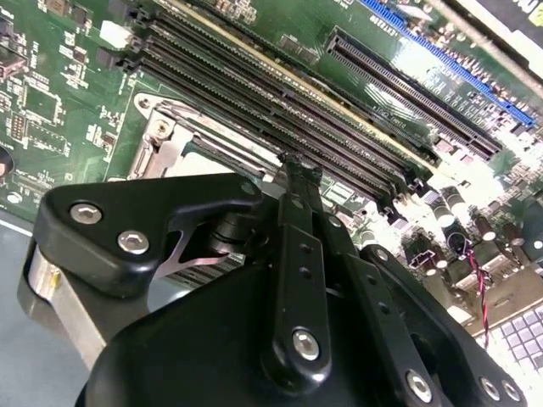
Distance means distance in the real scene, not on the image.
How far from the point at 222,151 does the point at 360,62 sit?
73mm

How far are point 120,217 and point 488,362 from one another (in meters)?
0.097

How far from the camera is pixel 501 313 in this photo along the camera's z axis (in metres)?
0.176

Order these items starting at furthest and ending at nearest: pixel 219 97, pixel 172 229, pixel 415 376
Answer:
1. pixel 219 97
2. pixel 172 229
3. pixel 415 376

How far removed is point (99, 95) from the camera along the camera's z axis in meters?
0.158

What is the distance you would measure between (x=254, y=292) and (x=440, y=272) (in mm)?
165

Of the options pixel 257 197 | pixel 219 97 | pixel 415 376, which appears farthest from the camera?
pixel 219 97

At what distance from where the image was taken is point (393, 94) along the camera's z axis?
0.442 ft

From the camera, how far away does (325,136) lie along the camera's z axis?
156mm

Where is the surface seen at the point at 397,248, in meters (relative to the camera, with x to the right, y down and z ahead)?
(0.075, 0.028, 0.199)

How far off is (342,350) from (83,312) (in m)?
0.054

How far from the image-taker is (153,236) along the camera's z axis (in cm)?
7.6

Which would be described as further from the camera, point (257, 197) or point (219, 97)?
point (219, 97)

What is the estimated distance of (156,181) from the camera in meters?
0.094

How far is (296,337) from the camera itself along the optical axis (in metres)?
0.063

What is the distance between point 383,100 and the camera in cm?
14.8

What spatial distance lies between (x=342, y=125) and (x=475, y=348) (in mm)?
99

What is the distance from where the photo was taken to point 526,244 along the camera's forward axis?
0.178 m

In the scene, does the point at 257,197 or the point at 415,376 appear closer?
the point at 415,376

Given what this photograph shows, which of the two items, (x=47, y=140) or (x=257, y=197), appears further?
(x=47, y=140)

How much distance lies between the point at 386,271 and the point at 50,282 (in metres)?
0.093

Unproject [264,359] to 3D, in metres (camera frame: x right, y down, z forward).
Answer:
(-0.001, 0.029, 0.062)

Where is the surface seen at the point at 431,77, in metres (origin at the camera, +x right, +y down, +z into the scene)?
(0.067, -0.052, 0.140)
